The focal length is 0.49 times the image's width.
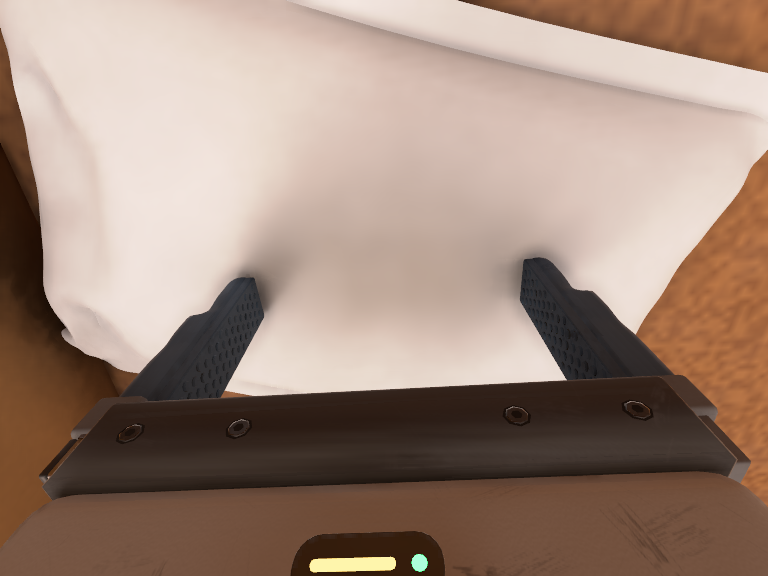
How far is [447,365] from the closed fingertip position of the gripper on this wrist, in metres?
0.048

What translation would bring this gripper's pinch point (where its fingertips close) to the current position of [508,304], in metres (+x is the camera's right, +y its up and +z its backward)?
(0.052, -0.007, -0.003)

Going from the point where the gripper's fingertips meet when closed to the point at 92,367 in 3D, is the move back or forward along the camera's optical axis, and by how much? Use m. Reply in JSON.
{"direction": "forward", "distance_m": 0.065}

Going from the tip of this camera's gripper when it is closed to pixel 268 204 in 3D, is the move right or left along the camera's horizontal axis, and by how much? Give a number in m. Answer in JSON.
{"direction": "left", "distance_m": 0.044}

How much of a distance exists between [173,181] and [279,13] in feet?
0.224

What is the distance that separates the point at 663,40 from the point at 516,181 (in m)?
0.090

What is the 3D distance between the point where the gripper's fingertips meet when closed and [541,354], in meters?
0.078

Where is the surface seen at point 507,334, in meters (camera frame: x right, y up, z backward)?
(0.055, -0.021, -0.173)

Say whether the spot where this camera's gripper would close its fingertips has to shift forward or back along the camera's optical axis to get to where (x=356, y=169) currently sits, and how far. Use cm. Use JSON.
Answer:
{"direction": "back", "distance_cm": 2.7}

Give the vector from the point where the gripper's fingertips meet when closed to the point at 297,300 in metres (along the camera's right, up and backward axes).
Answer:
(-0.039, -0.005, -0.003)

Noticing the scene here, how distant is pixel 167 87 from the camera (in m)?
0.128

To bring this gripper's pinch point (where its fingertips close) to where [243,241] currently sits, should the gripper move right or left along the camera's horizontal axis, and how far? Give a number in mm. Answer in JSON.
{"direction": "left", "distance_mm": 57}

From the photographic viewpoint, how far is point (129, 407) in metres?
0.078

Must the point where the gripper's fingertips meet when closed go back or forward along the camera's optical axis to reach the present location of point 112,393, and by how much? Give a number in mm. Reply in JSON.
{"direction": "forward", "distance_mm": 80}

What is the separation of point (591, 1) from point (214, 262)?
182 millimetres

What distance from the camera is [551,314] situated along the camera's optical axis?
0.129m

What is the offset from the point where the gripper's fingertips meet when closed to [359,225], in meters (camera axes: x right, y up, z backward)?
(-0.011, 0.024, 0.019)

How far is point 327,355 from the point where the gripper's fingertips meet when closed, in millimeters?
45

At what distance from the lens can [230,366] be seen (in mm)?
134

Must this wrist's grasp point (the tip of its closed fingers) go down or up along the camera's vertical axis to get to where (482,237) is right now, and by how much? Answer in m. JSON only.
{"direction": "up", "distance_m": 0.020}
